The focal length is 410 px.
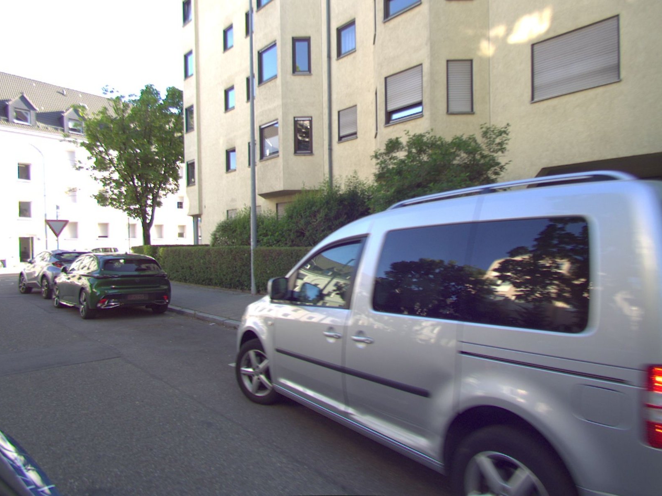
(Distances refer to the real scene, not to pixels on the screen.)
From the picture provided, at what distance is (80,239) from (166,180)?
58.7 feet

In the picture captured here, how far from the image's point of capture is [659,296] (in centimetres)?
152

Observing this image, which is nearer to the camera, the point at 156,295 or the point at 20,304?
the point at 156,295

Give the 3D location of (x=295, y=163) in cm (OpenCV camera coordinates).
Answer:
(-122, -283, 1431)

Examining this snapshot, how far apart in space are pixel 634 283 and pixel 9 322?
36.2ft

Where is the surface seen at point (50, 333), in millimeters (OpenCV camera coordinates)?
(-5113, 1518, 7641)

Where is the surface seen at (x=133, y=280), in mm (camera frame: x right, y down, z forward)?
(-4321, 689, 9152)

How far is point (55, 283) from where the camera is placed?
10851mm

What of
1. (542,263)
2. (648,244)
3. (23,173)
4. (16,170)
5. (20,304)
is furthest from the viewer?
(23,173)

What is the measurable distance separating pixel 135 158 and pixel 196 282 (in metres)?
10.6

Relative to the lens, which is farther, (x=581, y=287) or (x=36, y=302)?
(x=36, y=302)

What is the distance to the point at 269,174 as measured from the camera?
1486 centimetres

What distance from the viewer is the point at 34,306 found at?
37.8 feet

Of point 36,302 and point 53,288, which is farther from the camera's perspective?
point 36,302

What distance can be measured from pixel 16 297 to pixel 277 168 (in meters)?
9.60

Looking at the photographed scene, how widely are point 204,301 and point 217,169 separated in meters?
9.95

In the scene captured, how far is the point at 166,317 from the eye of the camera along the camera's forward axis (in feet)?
32.0

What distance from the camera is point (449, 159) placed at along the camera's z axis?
25.8 feet

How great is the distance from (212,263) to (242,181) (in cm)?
571

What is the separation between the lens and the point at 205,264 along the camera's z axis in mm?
13857

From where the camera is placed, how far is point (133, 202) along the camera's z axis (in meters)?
23.5

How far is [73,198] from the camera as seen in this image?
3685 cm

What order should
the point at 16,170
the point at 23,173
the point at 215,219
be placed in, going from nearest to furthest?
the point at 215,219 → the point at 16,170 → the point at 23,173
